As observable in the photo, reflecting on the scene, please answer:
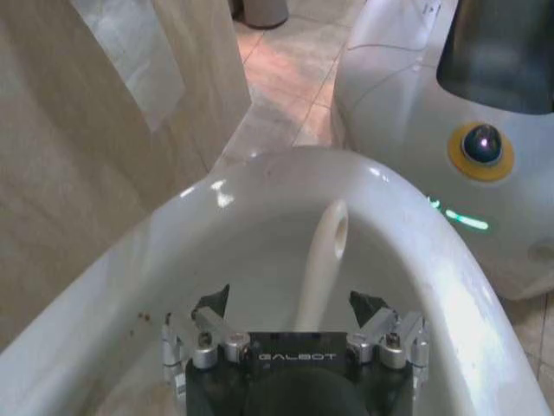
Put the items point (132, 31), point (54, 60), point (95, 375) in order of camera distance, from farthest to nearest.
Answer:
1. point (132, 31)
2. point (54, 60)
3. point (95, 375)

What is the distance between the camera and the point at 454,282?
210mm

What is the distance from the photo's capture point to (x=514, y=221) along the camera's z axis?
0.500 metres

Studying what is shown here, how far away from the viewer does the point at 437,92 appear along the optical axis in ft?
2.046

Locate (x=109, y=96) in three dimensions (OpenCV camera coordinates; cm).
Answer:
(-30.4, -15.5, 50.3)

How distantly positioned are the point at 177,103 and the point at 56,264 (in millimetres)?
336

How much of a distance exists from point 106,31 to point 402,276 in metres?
0.532

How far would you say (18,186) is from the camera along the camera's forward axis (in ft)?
1.383

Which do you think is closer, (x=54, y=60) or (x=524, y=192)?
(x=54, y=60)

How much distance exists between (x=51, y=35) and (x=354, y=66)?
0.602m

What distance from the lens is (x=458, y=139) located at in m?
0.573

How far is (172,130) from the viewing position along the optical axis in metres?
0.647

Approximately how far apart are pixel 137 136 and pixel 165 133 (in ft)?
0.236

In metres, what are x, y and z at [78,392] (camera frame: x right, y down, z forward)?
(-0.181, 0.122, 0.253)

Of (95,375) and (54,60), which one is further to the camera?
(54,60)

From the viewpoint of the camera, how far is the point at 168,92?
0.612 metres

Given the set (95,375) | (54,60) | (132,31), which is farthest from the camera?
(132,31)

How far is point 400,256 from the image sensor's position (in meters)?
0.231

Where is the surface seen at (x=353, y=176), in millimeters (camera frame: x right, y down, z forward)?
(74, -26, 277)

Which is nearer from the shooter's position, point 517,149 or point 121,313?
point 121,313

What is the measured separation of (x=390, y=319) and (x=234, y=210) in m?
0.182

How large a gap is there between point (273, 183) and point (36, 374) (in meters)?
0.248

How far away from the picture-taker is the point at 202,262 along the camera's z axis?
0.294 meters
